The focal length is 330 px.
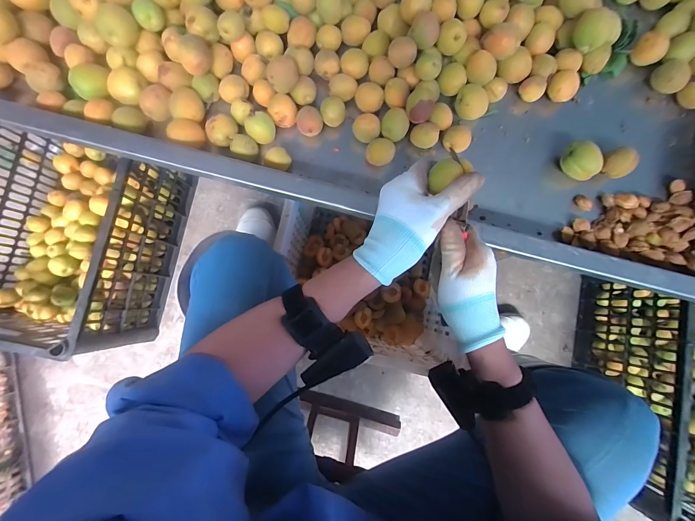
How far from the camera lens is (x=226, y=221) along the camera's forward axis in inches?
33.61

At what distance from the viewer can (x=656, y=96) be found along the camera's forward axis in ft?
1.58

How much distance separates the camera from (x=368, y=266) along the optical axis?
0.31 m

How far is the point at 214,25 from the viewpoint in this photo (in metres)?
0.42

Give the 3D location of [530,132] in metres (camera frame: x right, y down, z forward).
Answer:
(0.258, -0.180, 0.465)

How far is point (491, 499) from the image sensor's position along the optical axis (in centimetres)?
36.3

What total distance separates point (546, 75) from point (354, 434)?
0.76 meters

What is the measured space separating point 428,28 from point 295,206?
0.34 metres

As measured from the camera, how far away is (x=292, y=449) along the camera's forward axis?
1.353 feet

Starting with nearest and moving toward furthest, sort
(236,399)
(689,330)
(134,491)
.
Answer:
(134,491) → (236,399) → (689,330)

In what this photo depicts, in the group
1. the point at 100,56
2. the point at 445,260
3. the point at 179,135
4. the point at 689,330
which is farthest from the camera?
the point at 689,330

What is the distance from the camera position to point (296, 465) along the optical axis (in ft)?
1.35

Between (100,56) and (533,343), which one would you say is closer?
(100,56)

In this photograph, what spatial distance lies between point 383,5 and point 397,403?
792mm

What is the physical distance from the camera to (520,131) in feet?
1.53

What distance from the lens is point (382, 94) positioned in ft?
1.45

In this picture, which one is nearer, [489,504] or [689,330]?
[489,504]

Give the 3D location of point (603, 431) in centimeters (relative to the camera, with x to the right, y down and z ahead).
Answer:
(27.2, 18.2, 35.1)

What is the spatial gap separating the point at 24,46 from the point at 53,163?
46.8cm

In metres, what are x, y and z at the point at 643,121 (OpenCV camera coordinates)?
(0.425, -0.199, 0.474)

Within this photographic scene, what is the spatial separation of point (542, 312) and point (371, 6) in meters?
0.77

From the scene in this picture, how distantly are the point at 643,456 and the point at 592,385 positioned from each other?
0.08 meters

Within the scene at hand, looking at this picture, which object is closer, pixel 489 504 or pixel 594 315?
pixel 489 504
